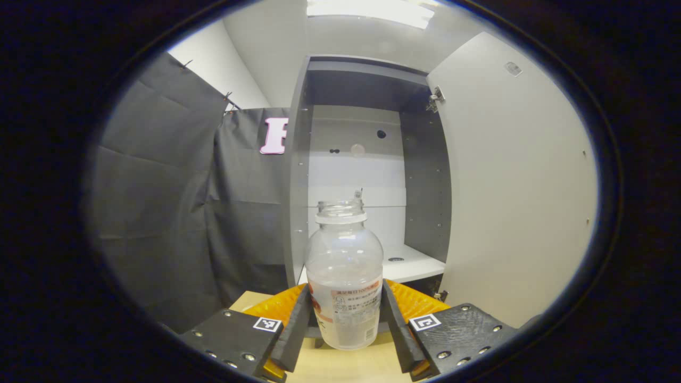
excess range of the point at x=198, y=186 relative to the point at x=351, y=301: 65.3 cm
spatial distance the point at x=369, y=209 to the point at x=320, y=164: 25.7 cm
nearer the camera, the point at x=369, y=209 or the point at x=342, y=276: the point at x=342, y=276
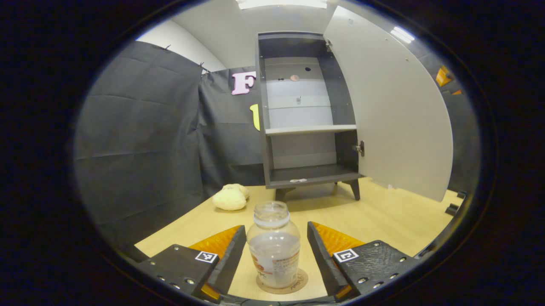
excess range of the point at x=261, y=180 relative to the point at x=334, y=202: 57.2 cm
spatial distance the point at x=233, y=168 to the point at x=202, y=214: 61.7 cm
nearer the camera, the point at x=253, y=134 or the point at x=202, y=214: the point at x=202, y=214
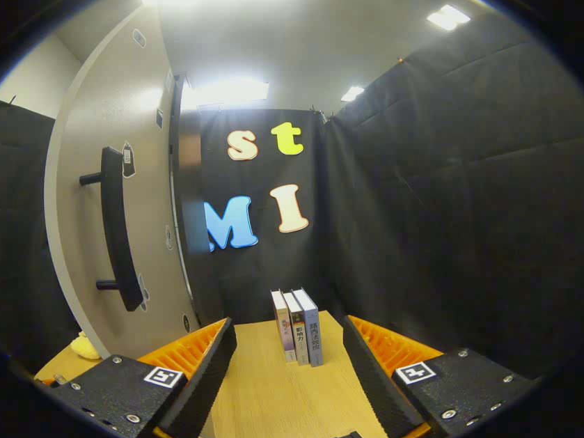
excess range of the point at x=257, y=284 relative to the point at x=440, y=129: 52.9 cm
spatial distance the point at x=429, y=271 to the point at x=319, y=127: 122.3 cm
nearer the camera, the point at x=429, y=271 or the point at x=357, y=223: the point at x=429, y=271
